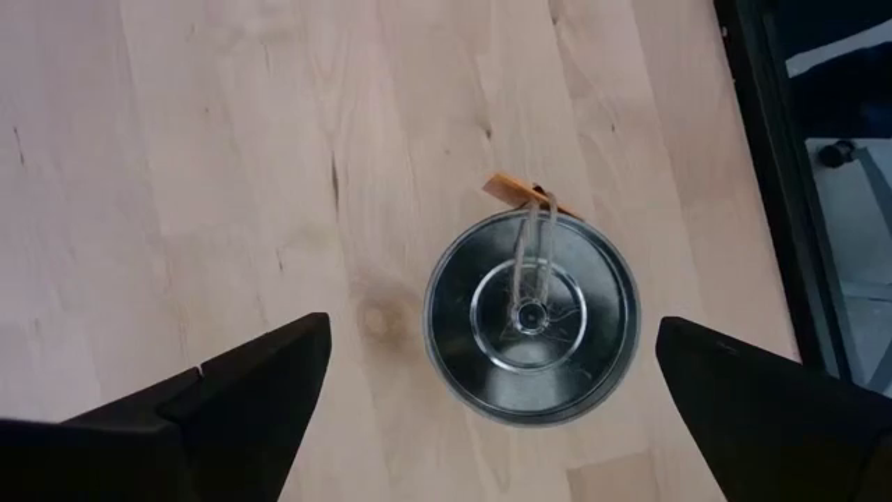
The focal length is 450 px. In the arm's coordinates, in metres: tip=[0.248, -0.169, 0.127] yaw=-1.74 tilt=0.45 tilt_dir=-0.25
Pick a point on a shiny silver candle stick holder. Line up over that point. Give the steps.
Shiny silver candle stick holder: at (530, 314)
Going straight down, the gripper lands at: (474, 324)
Offset right in the picture ≈ 0.019 m
Offset up in the picture ≈ 0.004 m
Picture right, in the arm's axes = (cos(yaw), sin(yaw)) = (cos(-1.74), sin(-1.74)) = (-0.168, -0.986)
Picture up, in the arm's axes = (-sin(yaw), cos(yaw)) = (0.986, -0.168)
Move = offset right × picture right + offset up × picture up = 0.019 × (-0.168, -0.986) + 0.004 × (0.986, -0.168) = (0.001, -0.019) m
New position = tip + move = (0.248, -0.169) + (0.001, -0.019) = (0.249, -0.188) m
Length of the move = √(0.001² + (-0.019)²) = 0.019 m
Already lined up (within 0.02 m)? 0.019 < 0.02, so yes
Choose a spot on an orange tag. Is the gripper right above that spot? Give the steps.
Orange tag: at (509, 188)
Going straight down, the gripper lands at: (474, 324)
Offset right in the picture ≈ 0.014 m
Offset up in the picture ≈ 0.050 m
Picture right, in the arm's axes = (cos(yaw), sin(yaw)) = (cos(-1.74), sin(-1.74)) = (-0.168, -0.986)
Picture up, in the arm's axes = (-sin(yaw), cos(yaw)) = (0.986, -0.168)
Move = offset right × picture right + offset up × picture up = 0.014 × (-0.168, -0.986) + 0.050 × (0.986, -0.168) = (0.047, -0.022) m
New position = tip + move = (0.248, -0.169) + (0.047, -0.022) = (0.295, -0.191) m
Length of the move = √(0.047² + (-0.022)²) = 0.052 m
Lined up (within 0.02 m)? 0.052 ≥ 0.02, so no
